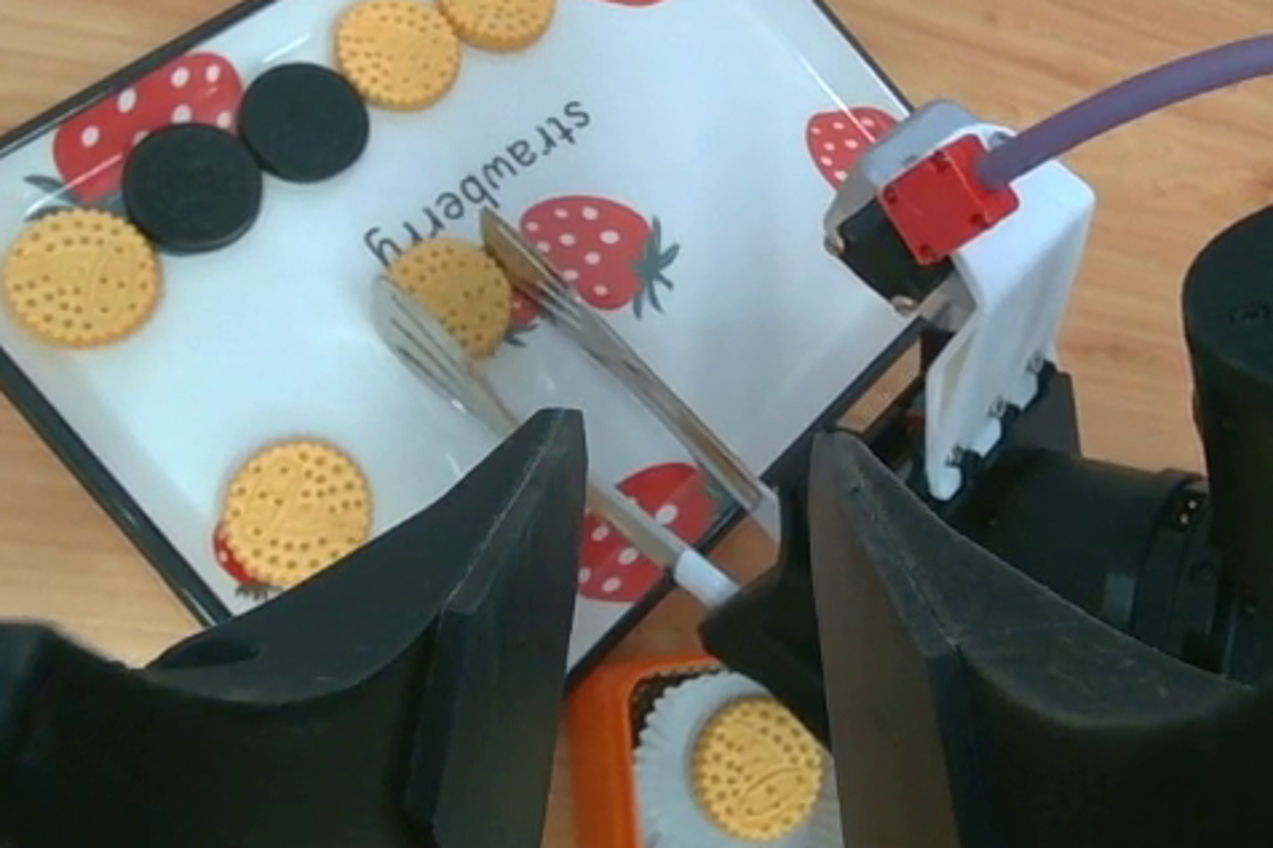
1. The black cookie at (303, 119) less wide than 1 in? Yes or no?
no
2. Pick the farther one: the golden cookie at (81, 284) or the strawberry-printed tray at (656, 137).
My answer is the strawberry-printed tray.
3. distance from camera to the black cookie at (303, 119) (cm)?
That's 42.7 cm.
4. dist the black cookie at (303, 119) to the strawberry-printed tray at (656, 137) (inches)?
Straight line: 5.6 in.
